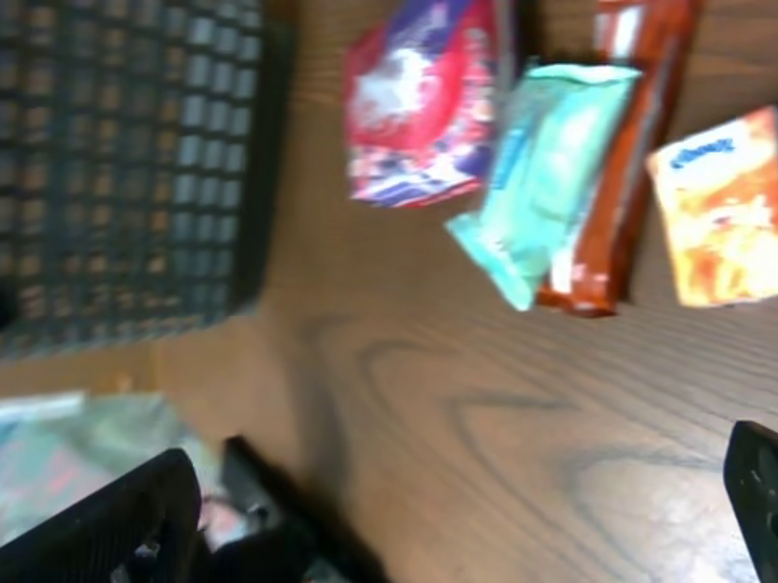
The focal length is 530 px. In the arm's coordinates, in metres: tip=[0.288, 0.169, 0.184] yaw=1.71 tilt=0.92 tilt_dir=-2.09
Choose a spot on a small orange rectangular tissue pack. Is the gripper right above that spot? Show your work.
Small orange rectangular tissue pack: pixel (730, 178)
Going straight down, the gripper lands at: (771, 395)
Error right in the picture ≈ -0.002 m
Error up in the picture ≈ 0.089 m
Picture right, in the arm's axes = (cos(yaw), sin(yaw)) = (cos(1.71), sin(1.71)) = (-0.139, 0.990)
Picture up, in the arm's axes = (-sin(yaw), cos(yaw)) = (-0.990, -0.139)
Move = error right × picture right + error up × picture up = -0.002 × (-0.139, 0.990) + 0.089 × (-0.990, -0.139) = (-0.088, -0.014) m
Target = tip + move = (0.288, 0.169) + (-0.088, -0.014) = (0.200, 0.155) m
Distance to move = √((-0.088)² + (-0.014)²) = 0.089 m
Lined up (within 0.02 m)? 0.089 ≥ 0.02, so no
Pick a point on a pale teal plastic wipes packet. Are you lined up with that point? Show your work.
Pale teal plastic wipes packet: pixel (568, 104)
Going straight down, the gripper lands at: (771, 395)
Error right in the picture ≈ -0.068 m
Error up in the picture ≈ 0.137 m
Picture right, in the arm's axes = (cos(yaw), sin(yaw)) = (cos(1.71), sin(1.71)) = (-0.139, 0.990)
Picture up, in the arm's axes = (-sin(yaw), cos(yaw)) = (-0.990, -0.139)
Move = error right × picture right + error up × picture up = -0.068 × (-0.139, 0.990) + 0.137 × (-0.990, -0.139) = (-0.126, -0.086) m
Target = tip + move = (0.288, 0.169) + (-0.126, -0.086) = (0.162, 0.083) m
Distance to move = √((-0.126)² + (-0.086)²) = 0.153 m
Lined up (within 0.02 m)? 0.153 ≥ 0.02, so no
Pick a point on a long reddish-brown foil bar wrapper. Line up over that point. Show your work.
Long reddish-brown foil bar wrapper: pixel (603, 253)
Going straight down, the gripper lands at: (771, 395)
Error right in the picture ≈ -0.064 m
Error up in the picture ≈ 0.067 m
Picture right, in the arm's axes = (cos(yaw), sin(yaw)) = (cos(1.71), sin(1.71)) = (-0.139, 0.990)
Picture up, in the arm's axes = (-sin(yaw), cos(yaw)) = (-0.990, -0.139)
Move = error right × picture right + error up × picture up = -0.064 × (-0.139, 0.990) + 0.067 × (-0.990, -0.139) = (-0.057, -0.073) m
Target = tip + move = (0.288, 0.169) + (-0.057, -0.073) = (0.231, 0.096) m
Distance to move = √((-0.057)² + (-0.073)²) = 0.093 m
Lined up already (within 0.02 m)? 0.093 ≥ 0.02, so no
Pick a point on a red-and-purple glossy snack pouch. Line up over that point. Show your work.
Red-and-purple glossy snack pouch: pixel (423, 63)
Going straight down, the gripper lands at: (771, 395)
Error right in the picture ≈ -0.149 m
Error up in the picture ≈ 0.180 m
Picture right, in the arm's axes = (cos(yaw), sin(yaw)) = (cos(1.71), sin(1.71)) = (-0.139, 0.990)
Picture up, in the arm's axes = (-sin(yaw), cos(yaw)) = (-0.990, -0.139)
Move = error right × picture right + error up × picture up = -0.149 × (-0.139, 0.990) + 0.180 × (-0.990, -0.139) = (-0.157, -0.173) m
Target = tip + move = (0.288, 0.169) + (-0.157, -0.173) = (0.131, -0.004) m
Distance to move = √((-0.157)² + (-0.173)²) = 0.234 m
Lined up already (within 0.02 m)? 0.234 ≥ 0.02, so no
